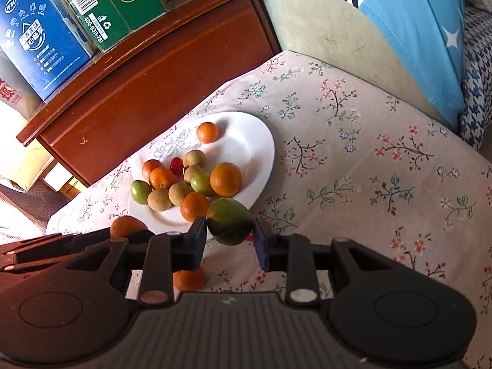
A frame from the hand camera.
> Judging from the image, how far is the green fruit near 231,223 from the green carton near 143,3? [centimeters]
That's roughly 31.9 centimeters.
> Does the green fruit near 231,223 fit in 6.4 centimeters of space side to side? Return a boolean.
true
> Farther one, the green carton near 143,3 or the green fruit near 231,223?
It would be the green carton.
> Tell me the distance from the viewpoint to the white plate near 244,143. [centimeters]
Looks like 30.7 centimeters.
